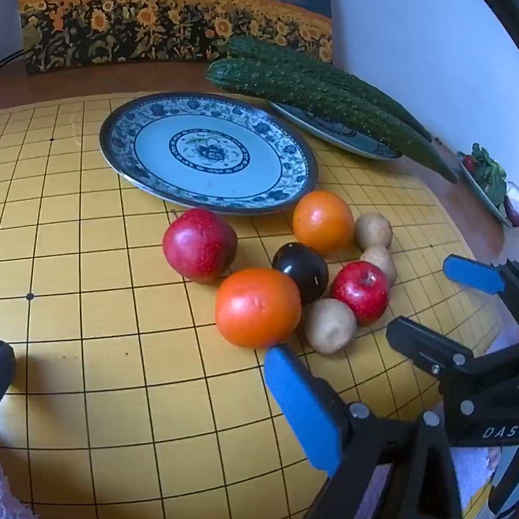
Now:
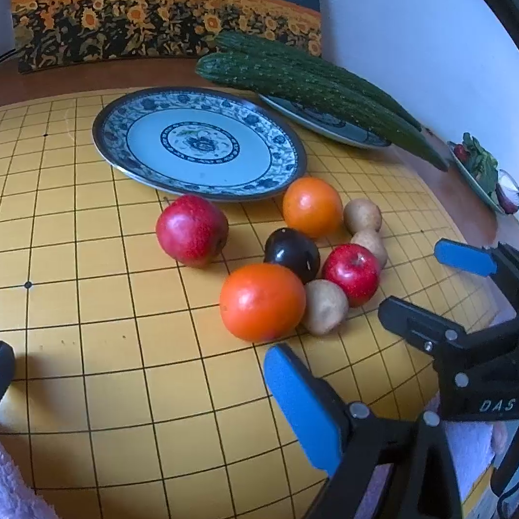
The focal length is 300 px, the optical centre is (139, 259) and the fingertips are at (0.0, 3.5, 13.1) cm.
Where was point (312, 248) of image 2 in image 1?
[320, 264]
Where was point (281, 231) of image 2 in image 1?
[290, 246]
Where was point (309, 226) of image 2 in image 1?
[319, 242]
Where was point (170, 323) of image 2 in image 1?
[175, 340]
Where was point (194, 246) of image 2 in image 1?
[201, 262]
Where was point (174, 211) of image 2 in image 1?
[182, 226]
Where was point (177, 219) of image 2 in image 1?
[184, 234]
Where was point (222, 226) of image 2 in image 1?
[230, 242]
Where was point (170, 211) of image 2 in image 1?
[178, 225]
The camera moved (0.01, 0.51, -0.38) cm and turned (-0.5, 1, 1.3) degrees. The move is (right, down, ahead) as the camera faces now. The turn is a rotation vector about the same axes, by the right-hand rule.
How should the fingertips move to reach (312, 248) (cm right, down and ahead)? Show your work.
In image 1: (320, 264)
Lens distortion: too large to triangulate
Depth by eye ≈ 11.9 cm
Right of the camera ≈ 7.8 cm
Down from the camera ≈ -0.5 cm
From the fingertips = (right, down, depth) - fingertips = (7.8, -0.5, 11.9) - (0.0, 3.5, 13.1) = (7.8, -4.0, -1.2) cm
Is that point where the fingertips would close? no
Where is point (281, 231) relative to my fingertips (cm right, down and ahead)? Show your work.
In image 1: (290, 246)
Lens distortion: too large to triangulate
Depth by eye ≈ 12.4 cm
Right of the camera ≈ 6.4 cm
Down from the camera ≈ -1.2 cm
From the fingertips = (right, down, depth) - fingertips = (6.4, -1.2, 12.4) - (0.0, 3.5, 13.1) = (6.4, -4.7, -0.7) cm
Is that point where the fingertips would close? no
